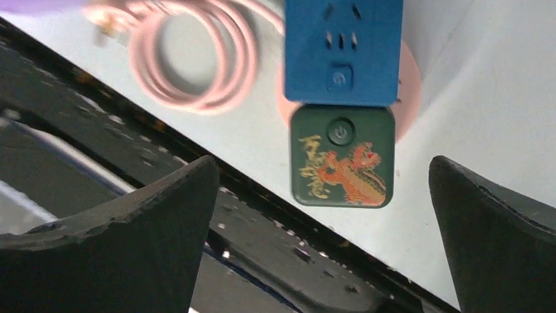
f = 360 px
If the photo were flipped vertically, which side would the round pink socket at pixel 407,105 be on, right or left?
Right
If a conveyor moved the round pink socket at pixel 407,105 sideways until it reached the gripper, would it carry the round pink socket at pixel 407,105 right or left in the camera image?
Left
If the items were numbered upward starting from the bottom of the picture, which of the green cube socket at pixel 341,135 or the blue cube socket at pixel 343,20 gets the larger number?
The blue cube socket
With one ping from a sonar on the camera, would it pick up the echo off the blue cube socket at pixel 343,20 after the one off the round pink socket at pixel 407,105?
No
